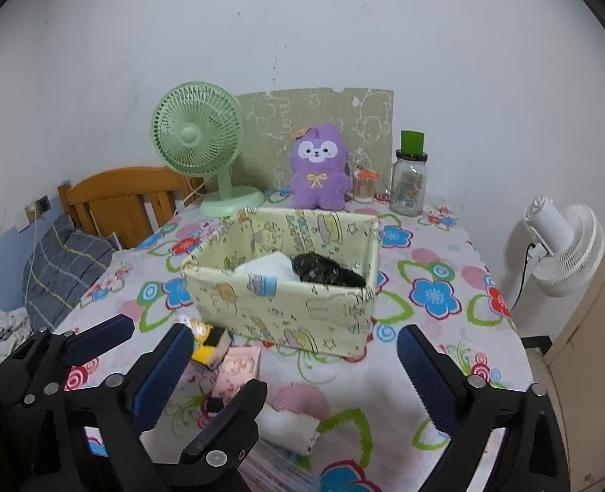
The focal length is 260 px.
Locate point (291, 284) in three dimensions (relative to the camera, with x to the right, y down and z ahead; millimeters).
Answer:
(-10, 33, 215)

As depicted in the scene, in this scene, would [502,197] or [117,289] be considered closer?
[117,289]

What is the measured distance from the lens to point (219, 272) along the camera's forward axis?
23.3 cm

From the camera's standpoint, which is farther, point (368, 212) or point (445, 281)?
point (368, 212)

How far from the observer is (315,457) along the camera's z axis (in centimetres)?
16.4

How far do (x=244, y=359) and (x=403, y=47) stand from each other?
0.718 m

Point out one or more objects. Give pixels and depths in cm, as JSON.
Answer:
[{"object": "pink packet", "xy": [239, 365], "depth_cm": 24.1}, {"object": "yellow packet", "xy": [208, 342], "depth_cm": 25.3}, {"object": "pale yellow cartoon-print fabric box", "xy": [284, 307], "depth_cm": 23.0}, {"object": "white rolled cloth", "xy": [289, 425], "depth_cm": 17.8}]

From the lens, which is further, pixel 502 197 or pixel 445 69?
pixel 502 197

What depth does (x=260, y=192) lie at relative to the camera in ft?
2.164

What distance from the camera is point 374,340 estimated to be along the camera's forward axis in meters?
0.274

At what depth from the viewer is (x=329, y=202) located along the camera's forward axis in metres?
0.567

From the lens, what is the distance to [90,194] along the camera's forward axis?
84.8 cm

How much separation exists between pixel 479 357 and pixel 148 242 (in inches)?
25.30

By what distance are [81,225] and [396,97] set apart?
148.3 centimetres

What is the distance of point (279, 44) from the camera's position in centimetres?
50.8

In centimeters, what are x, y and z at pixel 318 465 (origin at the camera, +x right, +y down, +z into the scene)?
(1.5, 18.5, 15.7)

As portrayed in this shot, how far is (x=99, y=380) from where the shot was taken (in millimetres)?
212

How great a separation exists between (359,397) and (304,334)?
86 millimetres
